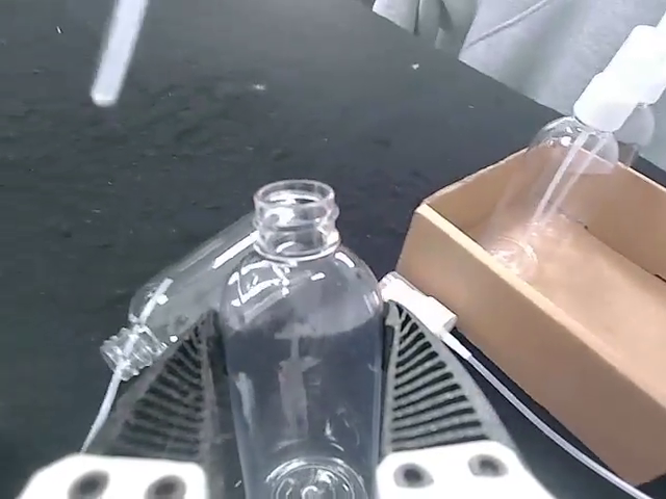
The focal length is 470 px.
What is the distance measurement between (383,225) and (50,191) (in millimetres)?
211

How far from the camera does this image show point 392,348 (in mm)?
113

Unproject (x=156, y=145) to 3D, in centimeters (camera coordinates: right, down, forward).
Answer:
(-12.3, -7.2, 34.1)

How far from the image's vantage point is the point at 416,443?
87 mm

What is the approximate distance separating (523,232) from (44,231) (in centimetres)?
28.3

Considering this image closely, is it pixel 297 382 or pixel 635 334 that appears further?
pixel 635 334

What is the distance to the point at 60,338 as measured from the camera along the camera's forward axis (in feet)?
0.750

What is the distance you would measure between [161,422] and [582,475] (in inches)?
8.06

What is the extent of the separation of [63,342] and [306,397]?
0.164m

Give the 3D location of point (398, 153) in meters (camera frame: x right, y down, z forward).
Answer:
(0.057, -0.073, 0.376)

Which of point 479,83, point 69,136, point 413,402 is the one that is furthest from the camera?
point 479,83

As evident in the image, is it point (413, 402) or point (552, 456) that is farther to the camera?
point (552, 456)

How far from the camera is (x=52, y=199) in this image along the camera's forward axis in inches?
11.43

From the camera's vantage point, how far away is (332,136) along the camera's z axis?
380 mm

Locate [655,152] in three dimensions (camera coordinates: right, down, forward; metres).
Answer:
(0.372, -0.106, 0.536)

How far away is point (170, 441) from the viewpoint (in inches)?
3.61

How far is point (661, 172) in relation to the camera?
1.313 feet

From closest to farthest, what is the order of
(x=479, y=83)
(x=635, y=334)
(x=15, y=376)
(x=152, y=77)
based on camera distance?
(x=15, y=376) → (x=635, y=334) → (x=152, y=77) → (x=479, y=83)

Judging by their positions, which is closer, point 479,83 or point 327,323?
point 327,323

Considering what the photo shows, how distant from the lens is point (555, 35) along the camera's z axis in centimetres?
55.6

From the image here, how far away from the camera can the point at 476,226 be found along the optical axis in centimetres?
32.0

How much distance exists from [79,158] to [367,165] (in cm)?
20.2

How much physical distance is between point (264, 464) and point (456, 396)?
60 mm
